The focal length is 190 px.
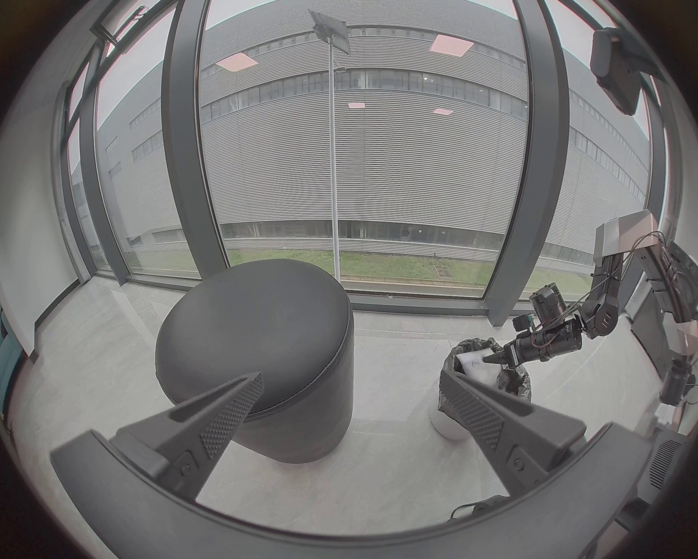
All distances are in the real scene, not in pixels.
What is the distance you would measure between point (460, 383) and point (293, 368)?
0.156 m

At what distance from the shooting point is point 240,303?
0.252m

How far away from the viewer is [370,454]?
1.325 ft

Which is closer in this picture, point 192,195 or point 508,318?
point 192,195

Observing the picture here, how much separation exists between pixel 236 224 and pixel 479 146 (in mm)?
1104

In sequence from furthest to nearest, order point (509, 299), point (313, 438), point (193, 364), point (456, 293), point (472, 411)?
point (456, 293) > point (509, 299) > point (313, 438) > point (193, 364) > point (472, 411)

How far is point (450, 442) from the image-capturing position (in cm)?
40.6

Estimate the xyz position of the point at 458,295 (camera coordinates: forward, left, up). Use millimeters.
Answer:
(888, -562, -76)

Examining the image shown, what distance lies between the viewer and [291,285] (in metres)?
0.292

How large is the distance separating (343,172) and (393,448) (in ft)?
3.041

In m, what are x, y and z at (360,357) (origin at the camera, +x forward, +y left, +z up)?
(0.688, -0.044, -0.292)

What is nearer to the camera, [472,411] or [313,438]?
[472,411]

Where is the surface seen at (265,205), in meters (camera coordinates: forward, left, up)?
(0.756, 0.368, 0.332)

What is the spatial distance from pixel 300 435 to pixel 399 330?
656 mm

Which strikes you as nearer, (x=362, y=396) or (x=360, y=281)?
(x=362, y=396)

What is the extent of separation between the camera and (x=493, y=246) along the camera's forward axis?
2.409ft

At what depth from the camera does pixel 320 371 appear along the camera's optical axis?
0.185 metres

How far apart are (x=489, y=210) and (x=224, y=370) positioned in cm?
95.8

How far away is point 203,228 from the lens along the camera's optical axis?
0.748 metres

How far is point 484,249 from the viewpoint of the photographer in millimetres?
748

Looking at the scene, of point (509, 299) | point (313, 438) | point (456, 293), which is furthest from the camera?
point (456, 293)

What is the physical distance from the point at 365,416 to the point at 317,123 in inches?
39.66

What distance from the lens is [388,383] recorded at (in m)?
0.591
